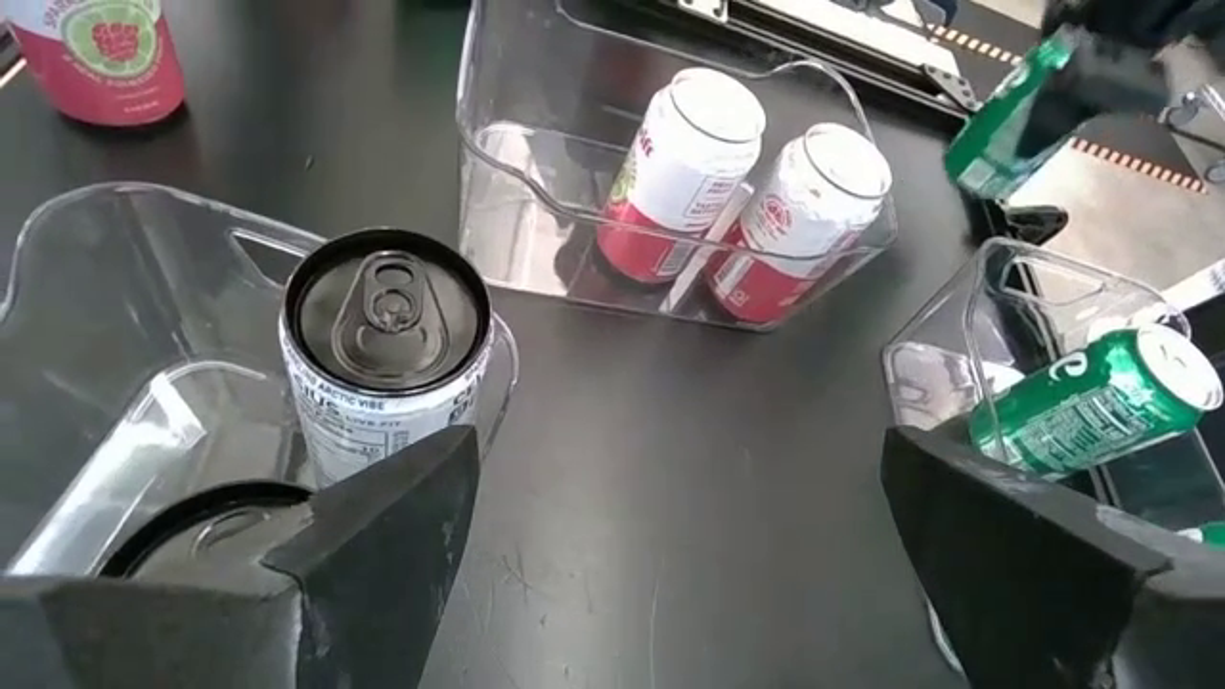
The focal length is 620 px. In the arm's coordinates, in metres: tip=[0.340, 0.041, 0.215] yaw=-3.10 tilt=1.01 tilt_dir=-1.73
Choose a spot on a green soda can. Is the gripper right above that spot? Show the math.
Green soda can: at (1130, 391)
Spot straight below the gripper: (500, 652)
Gap right in the image ≈ 0.310 m
Gap up in the image ≈ 0.128 m
Image right, in the arm's axes = (cos(yaw), sin(yaw)) = (cos(-3.10), sin(-3.10)) = (-0.999, -0.042)
Image up, in the arm's axes = (-sin(yaw), cos(yaw)) = (0.042, -0.999)
Move = gap right · image right + gap up · image up = 0.310 · (-0.999, -0.042) + 0.128 · (0.042, -0.999) = (-0.304, -0.141) m
New position = tip + move = (0.340, 0.041) + (-0.304, -0.141) = (0.036, -0.100) m
Distance to move = √((-0.304)² + (-0.141)²) = 0.335 m
Lined up (within 0.02 m)? 0.335 ≥ 0.02, so no
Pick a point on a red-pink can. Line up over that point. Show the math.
Red-pink can: at (806, 219)
Spot straight below the gripper: (500, 652)
Gap right in the image ≈ 0.125 m
Gap up in the image ≈ 0.205 m
Image right, in the arm's axes = (cos(yaw), sin(yaw)) = (cos(-3.10), sin(-3.10)) = (-0.999, -0.042)
Image up, in the arm's axes = (-sin(yaw), cos(yaw)) = (0.042, -0.999)
Move = gap right · image right + gap up · image up = 0.125 · (-0.999, -0.042) + 0.205 · (0.042, -0.999) = (-0.116, -0.210) m
New position = tip + move = (0.340, 0.041) + (-0.116, -0.210) = (0.224, -0.169) m
Distance to move = √((-0.116)² + (-0.210)²) = 0.240 m
Lined up already (within 0.02 m)? 0.240 ≥ 0.02, so no
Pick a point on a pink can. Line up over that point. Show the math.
Pink can: at (96, 44)
Spot straight below the gripper: (500, 652)
Gap right in the image ≈ -0.238 m
Gap up in the image ≈ 0.243 m
Image right, in the arm's axes = (cos(yaw), sin(yaw)) = (cos(-3.10), sin(-3.10)) = (-0.999, -0.042)
Image up, in the arm's axes = (-sin(yaw), cos(yaw)) = (0.042, -0.999)
Move = gap right · image right + gap up · image up = -0.238 · (-0.999, -0.042) + 0.243 · (0.042, -0.999) = (0.248, -0.233) m
New position = tip + move = (0.340, 0.041) + (0.248, -0.233) = (0.588, -0.192) m
Distance to move = √(0.248² + (-0.233)²) = 0.340 m
Lined up already (within 0.02 m)? 0.340 ≥ 0.02, so no
